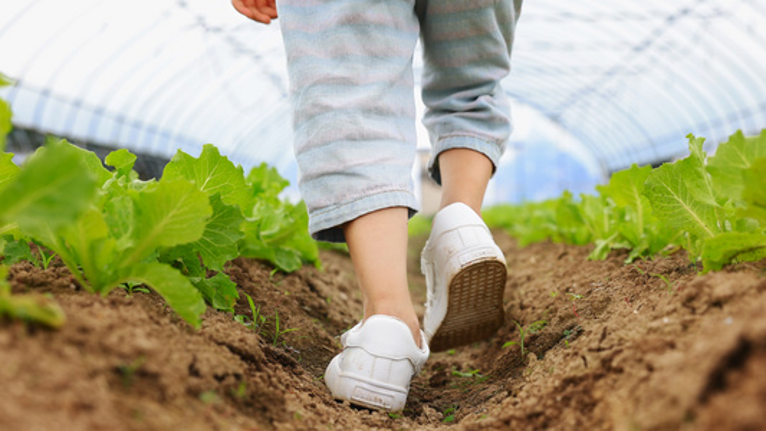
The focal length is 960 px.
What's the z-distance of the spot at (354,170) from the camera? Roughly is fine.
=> Approximately 66 cm.
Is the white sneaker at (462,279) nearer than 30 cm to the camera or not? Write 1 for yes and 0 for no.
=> 0
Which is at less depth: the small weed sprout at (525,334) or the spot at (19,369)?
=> I'd say the spot at (19,369).
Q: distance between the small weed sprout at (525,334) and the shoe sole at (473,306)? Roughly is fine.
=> 5 cm
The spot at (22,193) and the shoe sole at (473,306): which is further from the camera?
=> The shoe sole at (473,306), I'd say.
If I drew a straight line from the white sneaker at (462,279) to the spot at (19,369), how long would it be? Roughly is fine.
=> Just about 35 cm.
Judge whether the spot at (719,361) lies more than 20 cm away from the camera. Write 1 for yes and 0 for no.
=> 1
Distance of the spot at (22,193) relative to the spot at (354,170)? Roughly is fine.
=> About 24 cm, straight-line.
